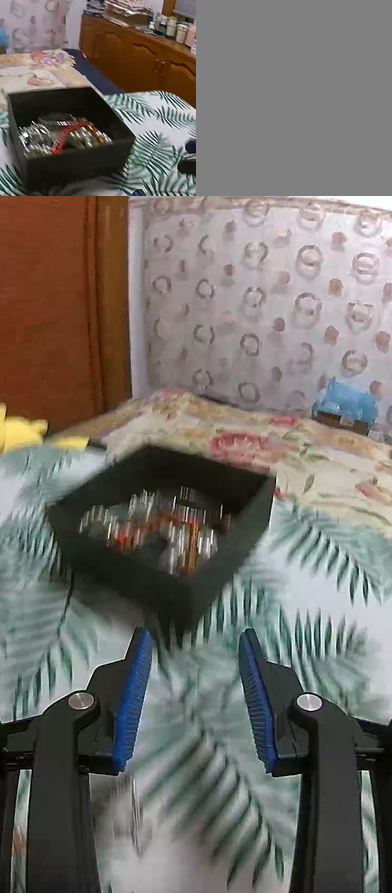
Input: how far the wooden cabinet located at <158, 67> from the black open box located at <77, 168>
Output: Approximately 1.43 m.
Input: Compute the depth of the black open box located at <77, 168> in camera coordinates.
Output: Close to 0.22 m.
Input: Please tell me the depth of the surface at <161, 124> as seen from the camera.
Output: Approximately 0.39 m.
